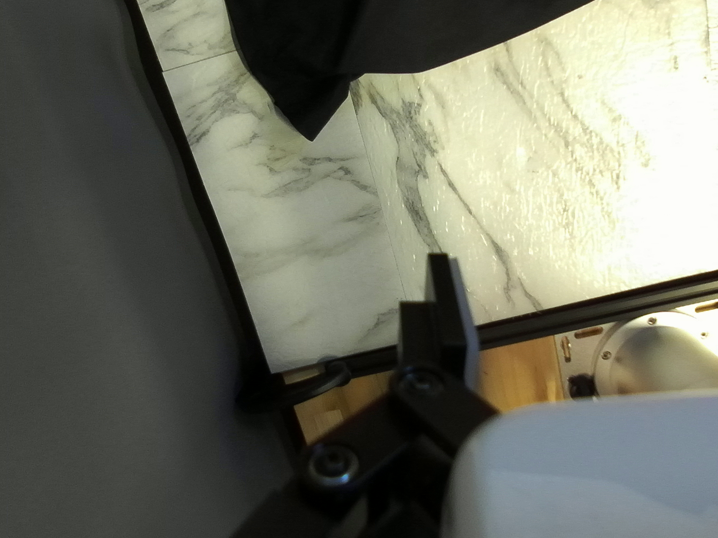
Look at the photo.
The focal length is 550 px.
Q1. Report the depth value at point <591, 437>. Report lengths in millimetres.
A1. 75 millimetres.

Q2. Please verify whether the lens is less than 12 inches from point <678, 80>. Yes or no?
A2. No.

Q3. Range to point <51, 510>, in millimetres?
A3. 317 millimetres.

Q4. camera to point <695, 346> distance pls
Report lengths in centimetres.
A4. 48.5 centimetres.

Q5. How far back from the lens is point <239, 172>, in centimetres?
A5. 53.2 centimetres.

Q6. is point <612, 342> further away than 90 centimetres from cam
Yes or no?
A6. No.

